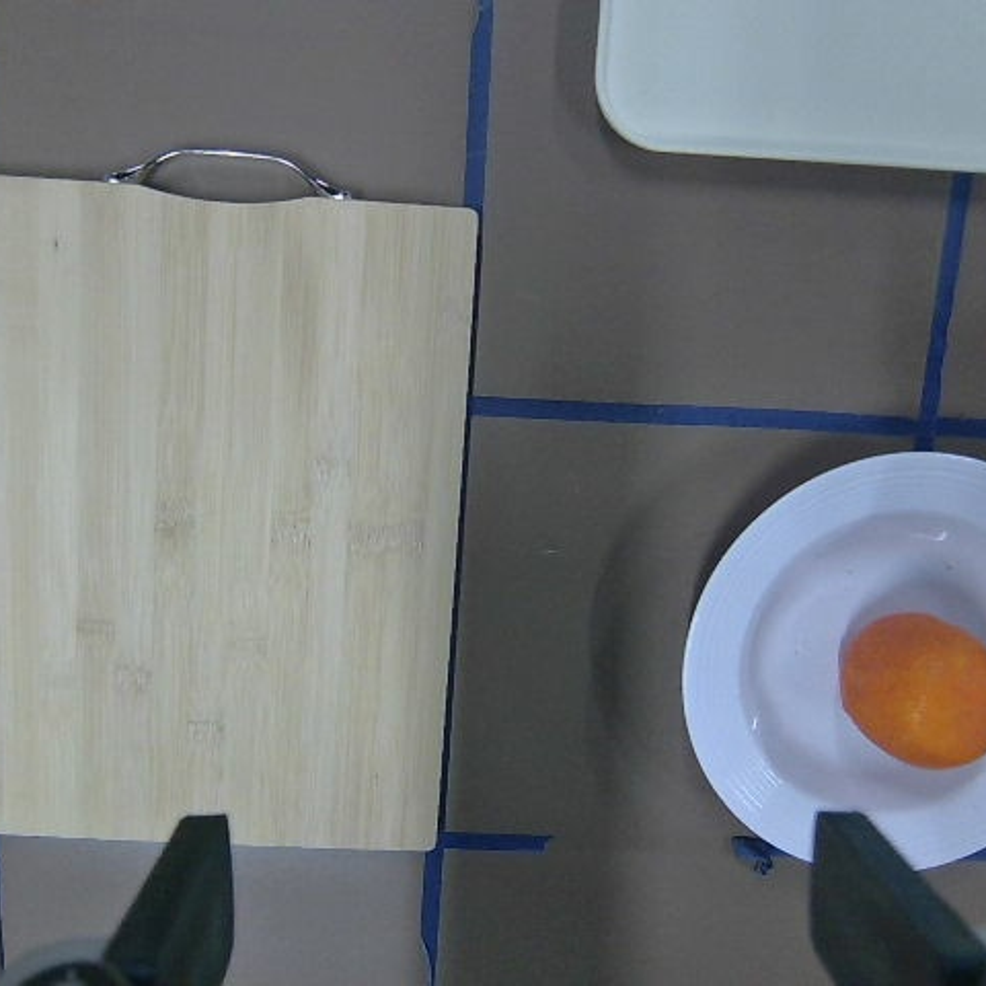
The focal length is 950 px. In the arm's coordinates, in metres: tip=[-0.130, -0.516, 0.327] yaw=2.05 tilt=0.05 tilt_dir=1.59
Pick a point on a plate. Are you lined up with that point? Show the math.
Plate: pixel (947, 535)
Where the gripper would land: (441, 525)
Gap right in the picture ≈ 0.256 m
Gap up in the picture ≈ -0.010 m
Picture right, in the arm's axes = (cos(yaw), sin(yaw)) = (cos(2.05), sin(2.05)) = (-0.461, 0.887)
Picture up, in the arm's axes = (-sin(yaw), cos(yaw)) = (-0.887, -0.461)
Move = gap right × picture right + gap up × picture up = 0.256 × (-0.461, 0.887) + (-0.010) × (-0.887, -0.461) = (-0.109, 0.232) m
Target = tip + move = (-0.130, -0.516) + (-0.109, 0.232) = (-0.239, -0.284) m
Length of the move = √((-0.109)² + 0.232²) = 0.256 m
Lined up (within 0.02 m)? 0.256 ≥ 0.02, so no
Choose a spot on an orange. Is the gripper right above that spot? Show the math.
Orange: pixel (923, 689)
Where the gripper would land: (441, 525)
Gap right in the picture ≈ 0.220 m
Gap up in the picture ≈ -0.073 m
Picture right, in the arm's axes = (cos(yaw), sin(yaw)) = (cos(2.05), sin(2.05)) = (-0.461, 0.887)
Picture up, in the arm's axes = (-sin(yaw), cos(yaw)) = (-0.887, -0.461)
Move = gap right × picture right + gap up × picture up = 0.220 × (-0.461, 0.887) + (-0.073) × (-0.887, -0.461) = (-0.037, 0.229) m
Target = tip + move = (-0.130, -0.516) + (-0.037, 0.229) = (-0.167, -0.287) m
Length of the move = √((-0.037)² + 0.229²) = 0.232 m
Lined up (within 0.02 m)? 0.232 ≥ 0.02, so no
